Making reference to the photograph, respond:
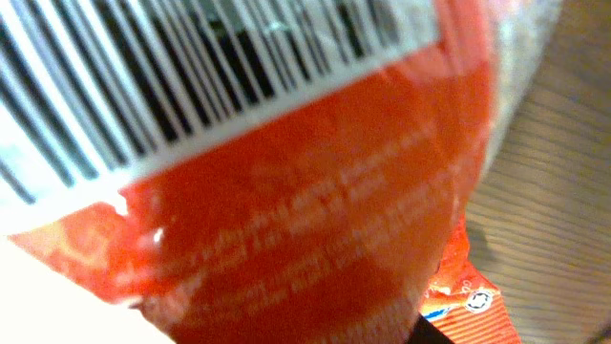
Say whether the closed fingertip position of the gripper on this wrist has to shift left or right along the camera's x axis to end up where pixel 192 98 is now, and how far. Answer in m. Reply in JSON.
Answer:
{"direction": "left", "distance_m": 0.020}

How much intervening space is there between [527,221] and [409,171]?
0.093 meters

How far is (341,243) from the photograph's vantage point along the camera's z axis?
65mm

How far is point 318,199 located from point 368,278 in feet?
0.067

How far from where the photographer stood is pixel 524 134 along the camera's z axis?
11.0cm

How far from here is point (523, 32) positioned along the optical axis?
0.095 m

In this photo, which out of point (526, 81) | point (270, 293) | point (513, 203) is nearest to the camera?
point (270, 293)

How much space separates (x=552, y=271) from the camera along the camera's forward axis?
14.5cm

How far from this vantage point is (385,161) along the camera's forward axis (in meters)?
0.068

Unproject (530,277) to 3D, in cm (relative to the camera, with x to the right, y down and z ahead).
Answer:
(10.6, 5.0, 14.3)

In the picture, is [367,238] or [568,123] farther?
[568,123]

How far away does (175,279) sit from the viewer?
0.058 meters

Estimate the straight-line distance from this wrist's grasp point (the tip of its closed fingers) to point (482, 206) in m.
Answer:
0.077

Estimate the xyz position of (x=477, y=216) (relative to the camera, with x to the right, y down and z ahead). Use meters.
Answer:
(0.069, 0.018, 0.121)

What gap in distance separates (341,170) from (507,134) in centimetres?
7.9

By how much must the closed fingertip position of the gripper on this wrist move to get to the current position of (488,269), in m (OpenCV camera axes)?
(0.081, 0.009, 0.040)

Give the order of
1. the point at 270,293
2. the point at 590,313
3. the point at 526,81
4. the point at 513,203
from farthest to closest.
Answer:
the point at 590,313 → the point at 513,203 → the point at 526,81 → the point at 270,293

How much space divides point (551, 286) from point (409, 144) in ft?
0.460

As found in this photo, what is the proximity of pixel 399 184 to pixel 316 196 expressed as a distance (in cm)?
2.0

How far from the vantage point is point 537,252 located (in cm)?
13.8

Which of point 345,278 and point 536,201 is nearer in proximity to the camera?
point 345,278

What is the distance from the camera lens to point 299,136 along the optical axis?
6.2cm

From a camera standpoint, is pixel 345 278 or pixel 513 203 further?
pixel 513 203

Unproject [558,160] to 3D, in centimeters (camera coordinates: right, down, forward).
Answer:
(9.9, -0.4, 11.9)

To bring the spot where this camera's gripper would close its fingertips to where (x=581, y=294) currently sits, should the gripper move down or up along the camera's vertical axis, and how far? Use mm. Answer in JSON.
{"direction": "down", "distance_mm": 29}

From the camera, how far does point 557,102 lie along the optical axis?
0.354 ft
